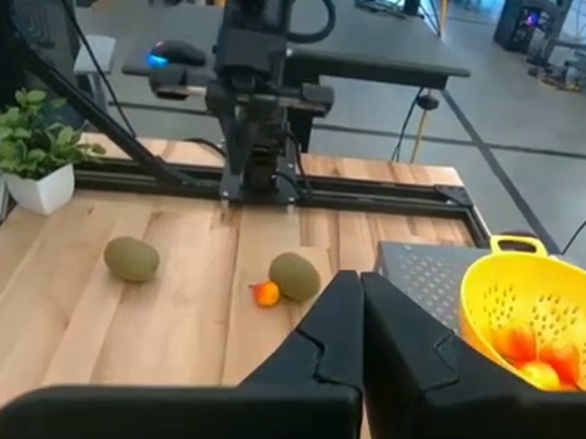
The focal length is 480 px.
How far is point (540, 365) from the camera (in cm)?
36.6
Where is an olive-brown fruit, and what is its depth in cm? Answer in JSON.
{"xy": [131, 257], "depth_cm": 60.8}
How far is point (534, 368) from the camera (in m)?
0.363
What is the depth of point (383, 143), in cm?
304.4
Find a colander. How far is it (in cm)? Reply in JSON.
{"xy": [528, 288], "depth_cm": 43.1}
